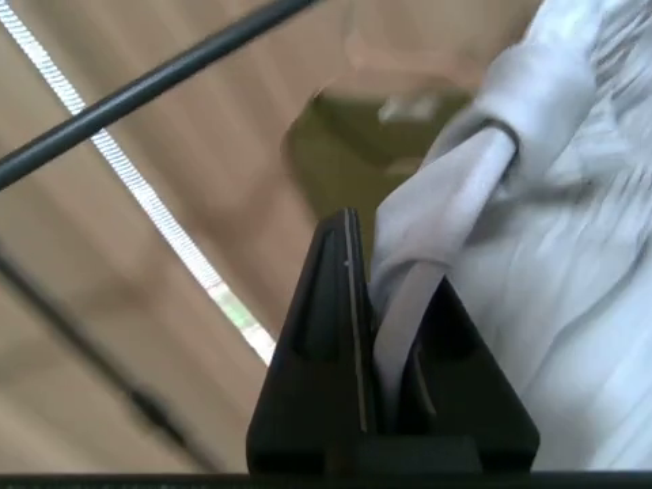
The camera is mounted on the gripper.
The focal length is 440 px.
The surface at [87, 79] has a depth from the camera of 24 in.
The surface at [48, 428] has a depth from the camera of 31 in.
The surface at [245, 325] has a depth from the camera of 33 in.
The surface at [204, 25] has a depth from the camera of 25 in.
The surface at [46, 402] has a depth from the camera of 30 in.
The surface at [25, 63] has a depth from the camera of 23 in.
